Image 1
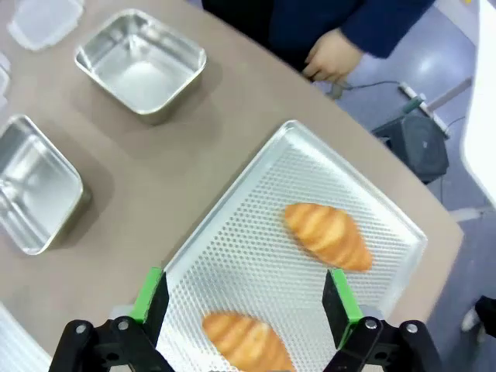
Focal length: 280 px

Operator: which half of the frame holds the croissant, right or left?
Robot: Right.
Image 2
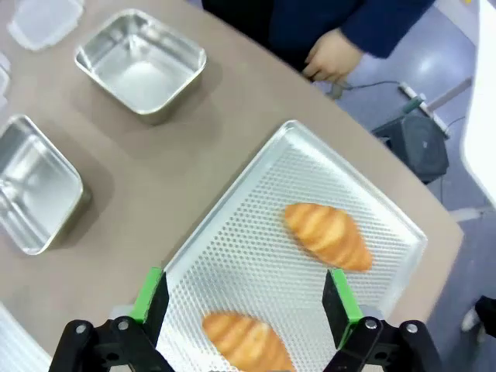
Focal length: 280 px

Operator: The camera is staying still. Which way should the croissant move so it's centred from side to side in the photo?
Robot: Left.
